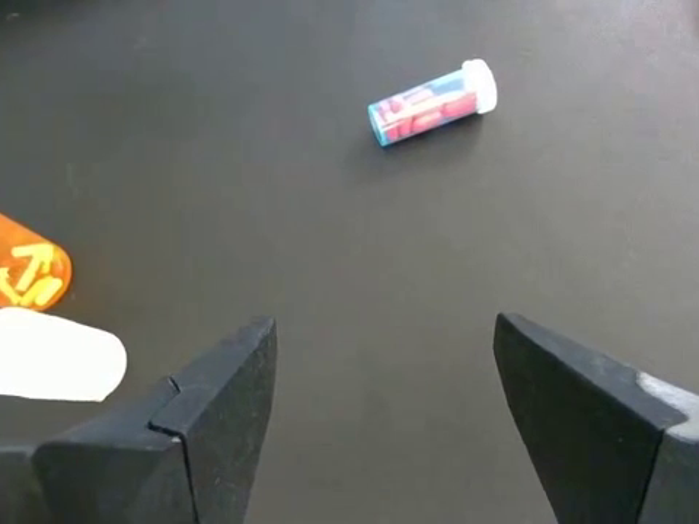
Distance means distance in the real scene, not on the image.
From the point at (430,108) to the point at (474,77) it is 2.6 cm.
The estimated depth of the point at (666,194) from the camera is 23.0 cm.
From the point at (568,302) to the point at (597,53) it is 14.7 cm.
In the depth comparison of the point at (570,405) and the point at (430,108), the closer one is the point at (570,405).
The z-distance from the camera to the point at (474,77) is 23.8 cm.
The real-world distance between the point at (570,405) and the point at (174,264) is approximately 21.3 cm.
Given the point at (568,302) and the point at (597,53), the farther one from the lens is the point at (597,53).
The range from the camera to the point at (174,264) is 24.6 cm.
